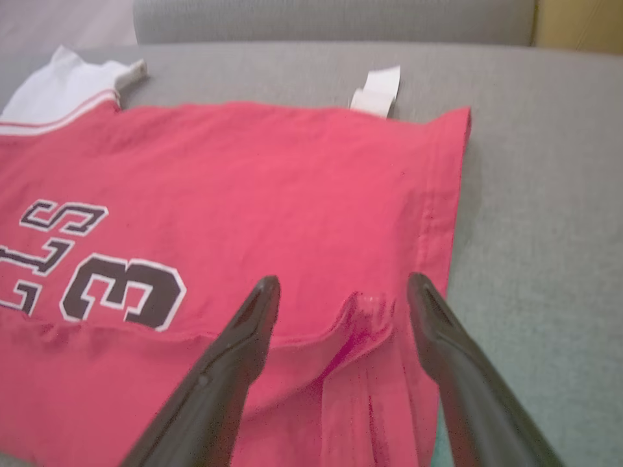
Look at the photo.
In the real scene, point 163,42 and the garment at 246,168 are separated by 0.40 m, point to point.
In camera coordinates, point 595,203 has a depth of 0.16 m.
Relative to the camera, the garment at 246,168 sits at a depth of 0.21 m.
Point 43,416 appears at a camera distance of 0.16 m.
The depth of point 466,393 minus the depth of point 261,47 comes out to -0.25 m.
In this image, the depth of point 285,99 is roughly 0.25 m.
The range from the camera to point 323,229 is 0.18 m.
